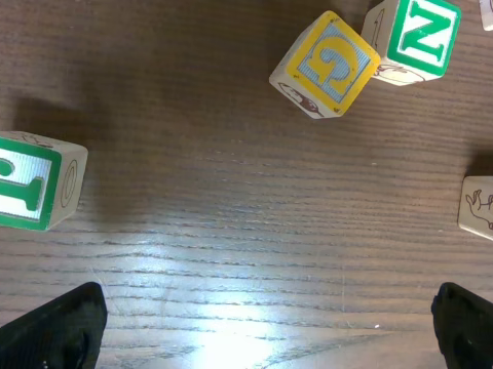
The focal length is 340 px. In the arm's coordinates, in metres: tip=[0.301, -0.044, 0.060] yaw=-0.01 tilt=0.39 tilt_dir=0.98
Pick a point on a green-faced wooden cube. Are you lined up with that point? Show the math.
Green-faced wooden cube: at (411, 26)
Spot straight below the gripper: (232, 234)
Error right in the picture ≈ 0.069 m
Error up in the picture ≈ 0.093 m
Picture right, in the arm's axes = (cos(yaw), sin(yaw)) = (cos(-0.01), sin(-0.01)) = (1.000, -0.010)
Picture up, in the arm's axes = (-sin(yaw), cos(yaw)) = (0.010, 1.000)
Move = error right × picture right + error up × picture up = 0.069 × (1.000, -0.010) + 0.093 × (0.010, 1.000) = (0.070, 0.092) m
Goal = tip + move = (0.301, -0.044) + (0.070, 0.092) = (0.371, 0.048) m
Length of the move = √(0.070² + 0.092²) = 0.116 m
Lined up (within 0.02 m)? 0.116 ≥ 0.02, so no
